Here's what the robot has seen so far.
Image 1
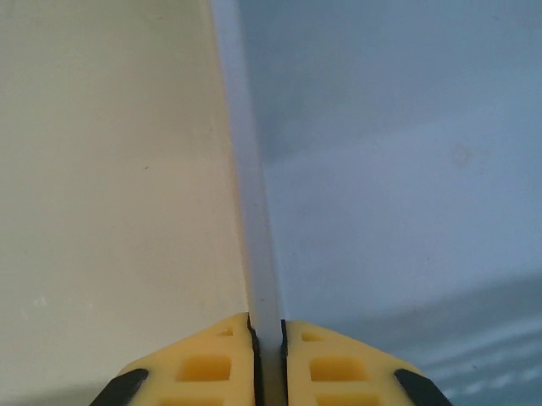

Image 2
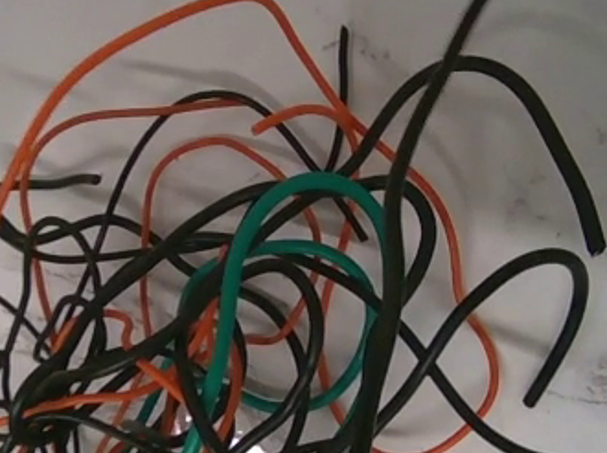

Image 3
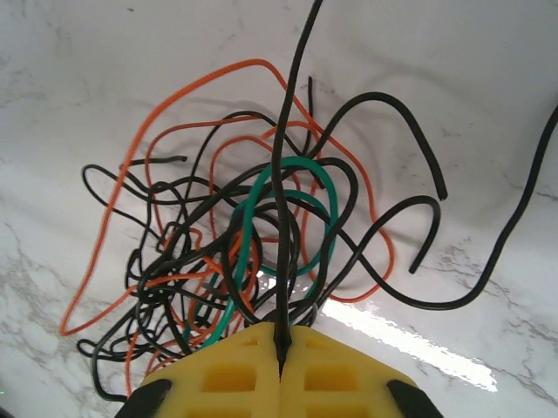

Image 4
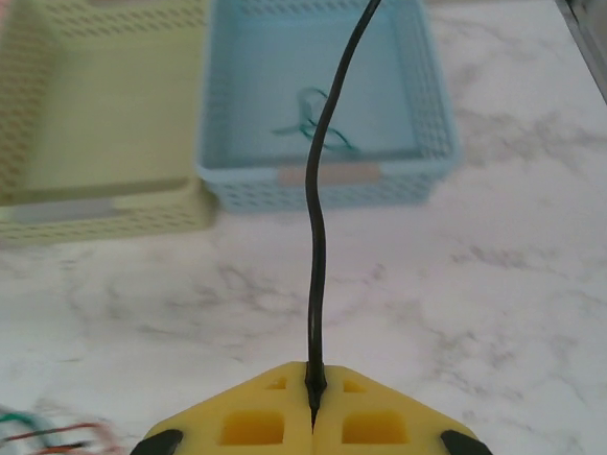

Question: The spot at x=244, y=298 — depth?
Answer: 36.1 centimetres

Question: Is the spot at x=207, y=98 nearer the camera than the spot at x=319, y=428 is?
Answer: No

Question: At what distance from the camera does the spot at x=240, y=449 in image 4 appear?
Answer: 6.0 centimetres

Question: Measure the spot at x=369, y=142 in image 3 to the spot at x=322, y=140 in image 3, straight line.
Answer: 1.9 centimetres

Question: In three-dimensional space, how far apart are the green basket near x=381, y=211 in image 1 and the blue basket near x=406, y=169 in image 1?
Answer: 2.3 centimetres

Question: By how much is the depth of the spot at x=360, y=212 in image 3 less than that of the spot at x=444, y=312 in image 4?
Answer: 20.0 centimetres

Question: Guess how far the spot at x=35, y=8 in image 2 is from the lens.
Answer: 19.0 centimetres

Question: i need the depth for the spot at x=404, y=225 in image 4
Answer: 38.3 centimetres

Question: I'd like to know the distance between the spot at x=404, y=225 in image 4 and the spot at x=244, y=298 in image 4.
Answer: 16.1 centimetres

